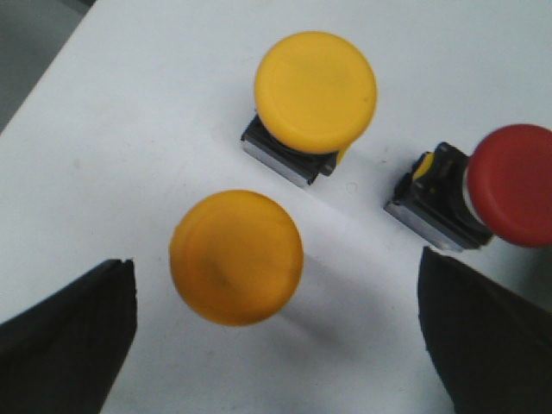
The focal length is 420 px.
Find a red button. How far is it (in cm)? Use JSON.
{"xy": [511, 163], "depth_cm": 13.3}
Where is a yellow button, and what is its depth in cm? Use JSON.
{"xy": [236, 247], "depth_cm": 12.1}
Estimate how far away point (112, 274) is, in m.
0.101
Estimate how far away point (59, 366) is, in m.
0.079
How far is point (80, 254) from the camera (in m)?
0.188
